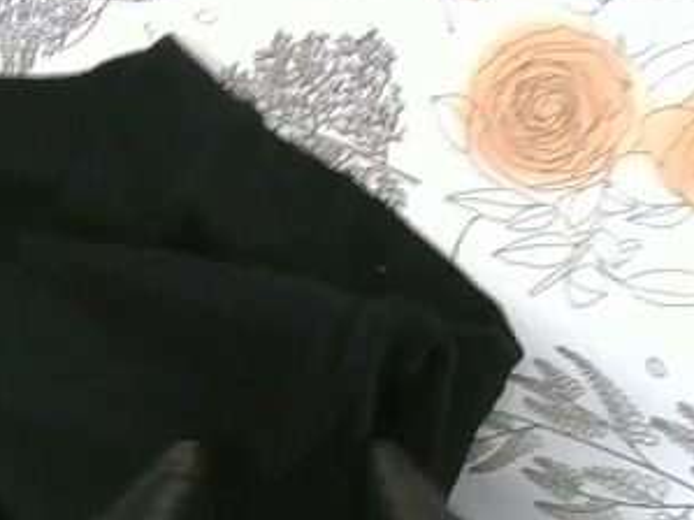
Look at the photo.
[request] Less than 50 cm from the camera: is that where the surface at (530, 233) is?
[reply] Yes
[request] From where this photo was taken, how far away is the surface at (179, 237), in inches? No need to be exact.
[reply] Approximately 9 in
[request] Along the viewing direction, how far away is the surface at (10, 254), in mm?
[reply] Approximately 228 mm
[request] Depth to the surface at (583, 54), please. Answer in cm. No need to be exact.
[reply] Approximately 22 cm
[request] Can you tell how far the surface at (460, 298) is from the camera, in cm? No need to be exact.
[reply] Approximately 21 cm
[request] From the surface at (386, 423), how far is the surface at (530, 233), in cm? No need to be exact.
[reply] Approximately 6 cm
